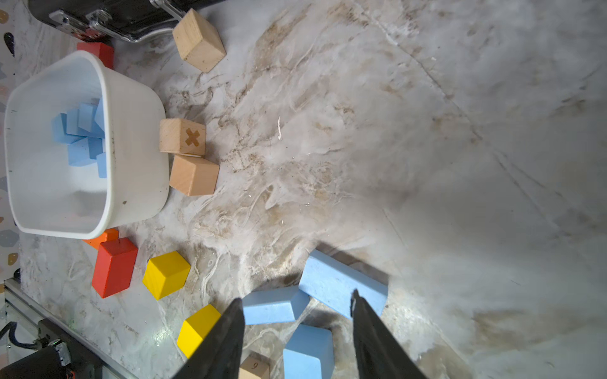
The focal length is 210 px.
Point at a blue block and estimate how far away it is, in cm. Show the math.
Location: (329, 280)
Edge pixels: (333, 308), (353, 269)
Apparent size = √((353 - 333)² + (308 - 269)²) = 44 px
Physical size ≈ 3.1 cm
Depth = focal length × physical size / apparent size = 210 × 3.1 / 44 = 14.8 cm
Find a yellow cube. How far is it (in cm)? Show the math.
Location: (167, 270)
Edge pixels: (158, 256), (175, 291)
Apparent size = √((175 - 158)² + (291 - 256)²) = 39 px
Physical size ≈ 4.0 cm
Depth = focal length × physical size / apparent size = 210 × 4.0 / 39 = 21.5 cm
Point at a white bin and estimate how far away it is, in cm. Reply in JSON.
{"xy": [64, 203], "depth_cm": 31.9}
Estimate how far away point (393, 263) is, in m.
0.153
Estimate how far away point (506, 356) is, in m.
0.129
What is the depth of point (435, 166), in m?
0.141
